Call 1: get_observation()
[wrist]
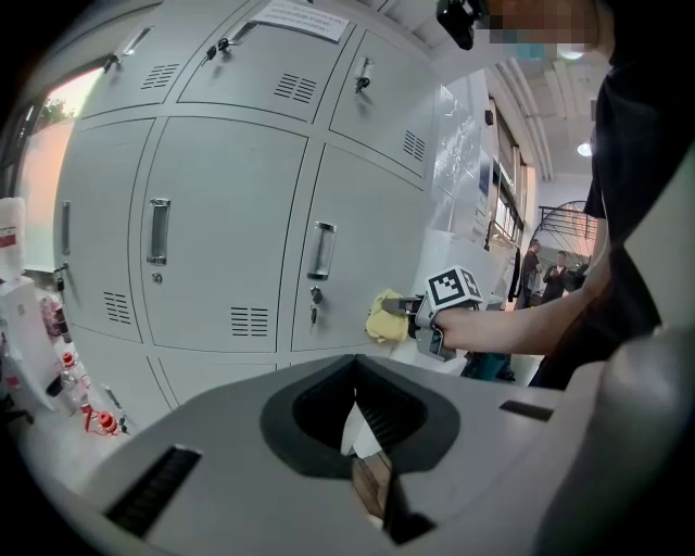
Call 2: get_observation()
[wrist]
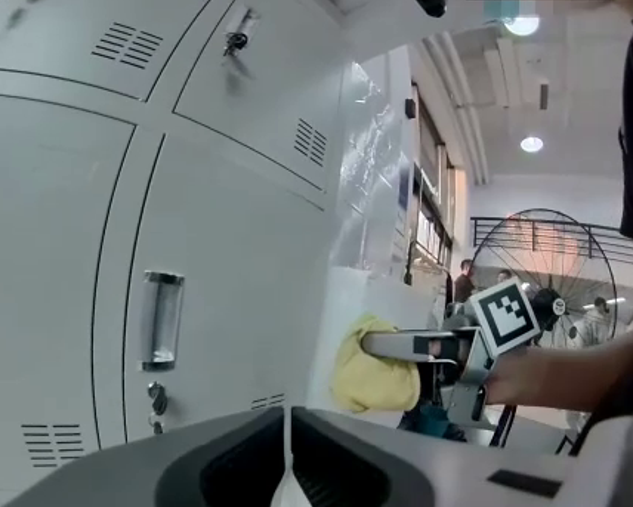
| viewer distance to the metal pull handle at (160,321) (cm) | 19 |
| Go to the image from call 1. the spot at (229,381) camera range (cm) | 28 |
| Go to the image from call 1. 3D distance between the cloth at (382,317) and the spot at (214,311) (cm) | 34 |
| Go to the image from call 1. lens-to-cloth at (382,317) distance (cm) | 37 |
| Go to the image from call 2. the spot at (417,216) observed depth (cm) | 280 |
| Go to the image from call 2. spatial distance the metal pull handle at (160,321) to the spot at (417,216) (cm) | 303 |
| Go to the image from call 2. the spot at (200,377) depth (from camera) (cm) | 22 |
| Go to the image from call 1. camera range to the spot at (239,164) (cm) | 20 |
